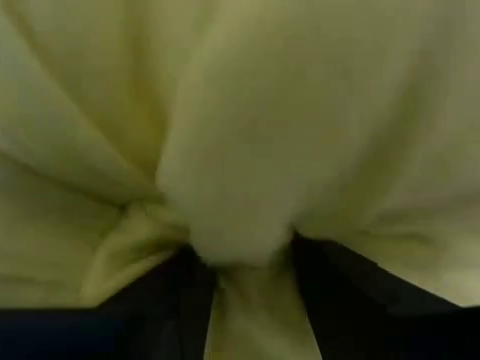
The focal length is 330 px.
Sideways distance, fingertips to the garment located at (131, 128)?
Left: 3.5 cm.
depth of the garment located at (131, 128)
8.3 cm.
